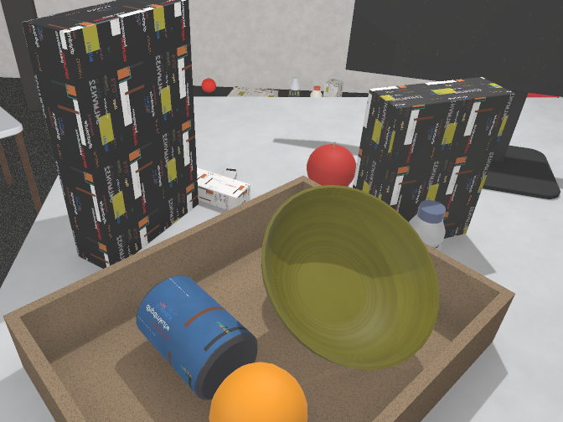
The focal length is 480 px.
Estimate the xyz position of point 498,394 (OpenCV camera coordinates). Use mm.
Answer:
(215, 183, 487)

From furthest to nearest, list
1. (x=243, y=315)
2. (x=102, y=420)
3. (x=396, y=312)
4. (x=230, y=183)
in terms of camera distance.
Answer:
(x=230, y=183) > (x=243, y=315) > (x=396, y=312) > (x=102, y=420)

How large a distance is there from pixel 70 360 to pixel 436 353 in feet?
1.25

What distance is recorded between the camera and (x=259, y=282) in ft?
1.94

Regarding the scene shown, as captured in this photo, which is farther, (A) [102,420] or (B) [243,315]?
(B) [243,315]

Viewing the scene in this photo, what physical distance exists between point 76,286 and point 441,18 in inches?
25.81

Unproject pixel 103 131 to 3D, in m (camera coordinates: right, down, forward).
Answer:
(-0.190, -0.086, 0.504)

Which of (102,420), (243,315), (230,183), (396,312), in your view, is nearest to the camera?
(102,420)

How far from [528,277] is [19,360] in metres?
0.61

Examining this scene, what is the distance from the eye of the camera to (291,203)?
19.03 inches

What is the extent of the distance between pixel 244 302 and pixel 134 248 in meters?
0.17

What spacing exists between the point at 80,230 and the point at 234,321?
252mm

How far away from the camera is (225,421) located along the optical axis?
36.9cm

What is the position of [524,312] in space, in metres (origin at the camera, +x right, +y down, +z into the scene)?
(0.288, 0.121, 0.583)

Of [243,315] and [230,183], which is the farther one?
[230,183]

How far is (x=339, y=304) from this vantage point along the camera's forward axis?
0.50m

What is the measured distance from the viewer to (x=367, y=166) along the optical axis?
606 millimetres

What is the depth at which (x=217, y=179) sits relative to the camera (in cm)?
73.4

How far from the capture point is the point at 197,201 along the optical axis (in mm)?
719

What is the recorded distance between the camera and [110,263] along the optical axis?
0.58 metres

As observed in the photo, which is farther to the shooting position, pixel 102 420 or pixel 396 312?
pixel 396 312

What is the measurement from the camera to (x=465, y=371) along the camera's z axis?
0.50 meters

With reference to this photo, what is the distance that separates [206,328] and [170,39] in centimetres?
33.4
